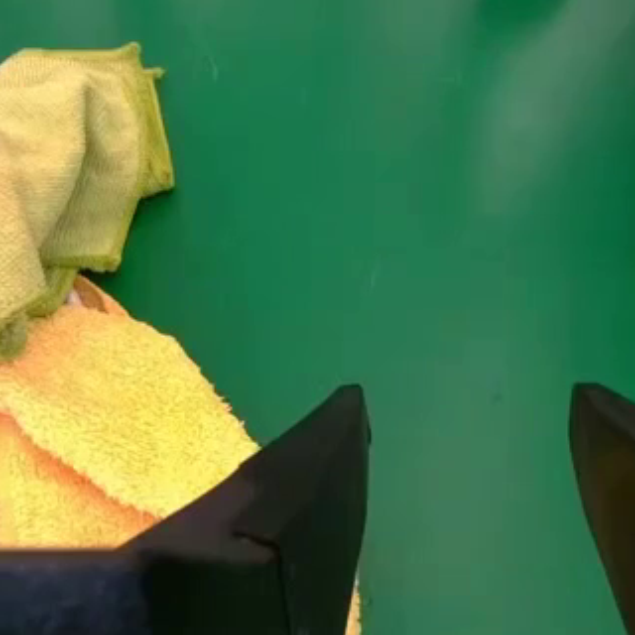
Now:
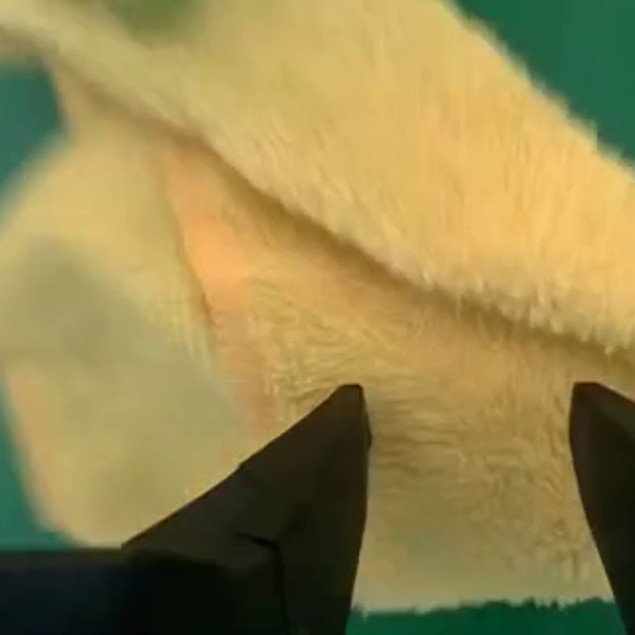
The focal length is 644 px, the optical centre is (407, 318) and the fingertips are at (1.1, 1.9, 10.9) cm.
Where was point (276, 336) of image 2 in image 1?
[30, 523]
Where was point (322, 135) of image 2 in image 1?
[81, 419]
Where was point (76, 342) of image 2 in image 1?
out of view
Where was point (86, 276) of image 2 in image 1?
out of view
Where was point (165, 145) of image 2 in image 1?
out of view
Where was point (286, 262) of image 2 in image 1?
[47, 485]
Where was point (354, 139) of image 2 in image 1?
[99, 422]
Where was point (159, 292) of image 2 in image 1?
out of view
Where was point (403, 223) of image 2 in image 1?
[118, 469]
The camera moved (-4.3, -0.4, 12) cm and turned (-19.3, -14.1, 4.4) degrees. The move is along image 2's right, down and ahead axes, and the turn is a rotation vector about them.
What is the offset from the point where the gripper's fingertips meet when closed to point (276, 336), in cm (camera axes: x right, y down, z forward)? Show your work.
Same point in image 1: (30, 523)
Lens distortion: too large to triangulate
Depth: about 13.4 cm
Right of the camera = (x - centre x) * depth / focal length = (276 - 407) * 13.4 / 644 = -2.7 cm
Down from the camera = (y - centre y) * depth / focal length = (336 - 318) * 13.4 / 644 = 0.4 cm
Offset = (right, down, depth) - fingertips = (-2.7, 0.4, 13.4) - (1.1, 1.9, 10.9) = (-3.8, -1.5, 2.5) cm
Would the fingertips close on that exact spot? no
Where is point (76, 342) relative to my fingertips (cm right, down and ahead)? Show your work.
Same point in image 1: out of view, so can't triangulate
Depth: about 14.4 cm
Right of the camera = (x - centre x) * depth / focal length = (76 - 407) * 14.4 / 644 = -7.4 cm
Down from the camera = (y - centre y) * depth / focal length = (342 - 318) * 14.4 / 644 = 0.5 cm
Offset = (right, down, depth) - fingertips = (-7.4, 0.5, 14.4) - (1.1, 1.9, 10.9) = (-8.5, -1.4, 3.5) cm
Would the fingertips close on that exact spot? no
